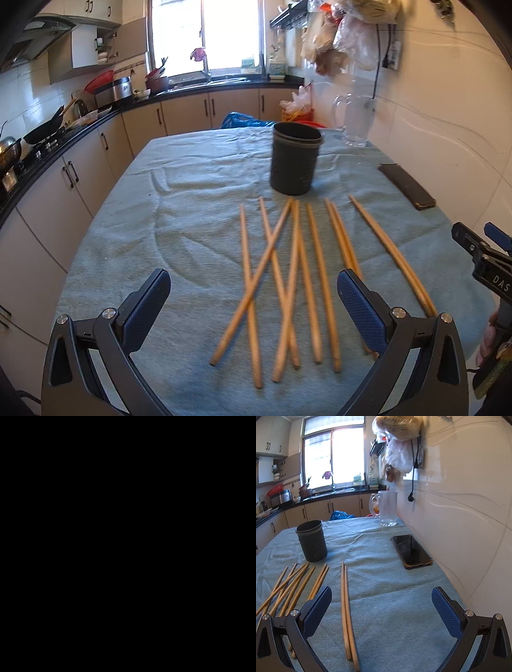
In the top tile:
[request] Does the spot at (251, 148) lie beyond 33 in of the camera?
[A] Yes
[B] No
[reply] [B] No
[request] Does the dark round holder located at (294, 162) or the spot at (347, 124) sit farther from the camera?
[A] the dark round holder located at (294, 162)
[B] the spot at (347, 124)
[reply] [B] the spot at (347, 124)
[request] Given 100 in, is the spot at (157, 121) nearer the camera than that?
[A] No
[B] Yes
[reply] [B] Yes
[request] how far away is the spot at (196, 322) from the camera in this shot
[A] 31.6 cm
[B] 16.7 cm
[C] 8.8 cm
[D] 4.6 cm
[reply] [B] 16.7 cm
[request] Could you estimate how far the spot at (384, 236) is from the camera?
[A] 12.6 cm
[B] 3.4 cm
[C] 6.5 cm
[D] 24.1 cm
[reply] [D] 24.1 cm
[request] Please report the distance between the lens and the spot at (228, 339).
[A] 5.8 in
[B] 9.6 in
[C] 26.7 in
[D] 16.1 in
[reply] [A] 5.8 in
